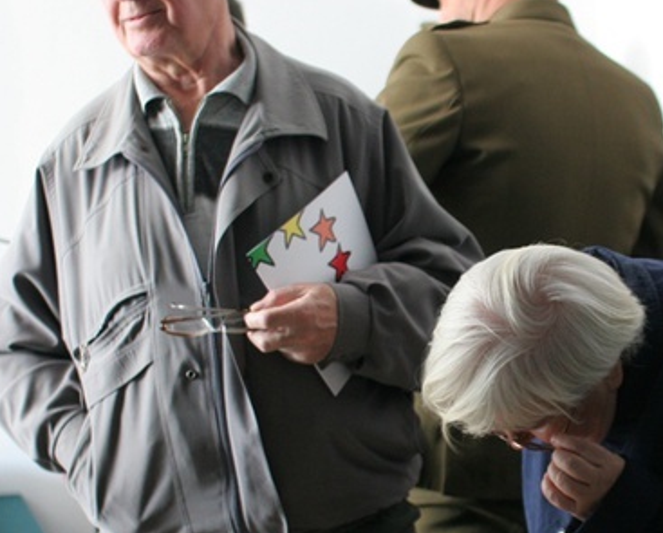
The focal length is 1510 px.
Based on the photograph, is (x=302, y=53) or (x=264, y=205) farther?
(x=302, y=53)

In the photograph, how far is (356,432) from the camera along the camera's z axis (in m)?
2.18

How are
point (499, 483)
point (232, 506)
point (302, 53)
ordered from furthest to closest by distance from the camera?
point (302, 53), point (499, 483), point (232, 506)

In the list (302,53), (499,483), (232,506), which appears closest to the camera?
(232,506)

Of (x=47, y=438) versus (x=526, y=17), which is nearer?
(x=47, y=438)

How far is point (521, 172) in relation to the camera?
2890 mm

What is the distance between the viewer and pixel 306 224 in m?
2.20

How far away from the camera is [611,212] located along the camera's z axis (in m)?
2.97

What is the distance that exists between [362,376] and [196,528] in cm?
33

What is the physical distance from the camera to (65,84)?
4.06 m

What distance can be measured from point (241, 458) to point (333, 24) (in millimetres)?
2327

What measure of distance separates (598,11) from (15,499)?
2.22m

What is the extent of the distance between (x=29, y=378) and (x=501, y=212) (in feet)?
3.31

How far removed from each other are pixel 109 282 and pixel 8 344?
24cm

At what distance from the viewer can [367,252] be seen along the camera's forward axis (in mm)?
2289

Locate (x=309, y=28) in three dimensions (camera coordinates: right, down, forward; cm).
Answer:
(-6, -66, 424)

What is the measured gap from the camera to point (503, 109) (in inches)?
113

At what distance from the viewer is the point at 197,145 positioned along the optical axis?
2269 mm

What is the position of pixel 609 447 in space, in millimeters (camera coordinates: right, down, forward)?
(371, 241, 1991)

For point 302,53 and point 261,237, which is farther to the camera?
point 302,53

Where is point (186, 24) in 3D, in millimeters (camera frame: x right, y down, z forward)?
(-215, -362, 2283)

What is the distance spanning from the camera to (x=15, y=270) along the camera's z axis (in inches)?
93.5

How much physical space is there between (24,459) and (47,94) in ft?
3.21
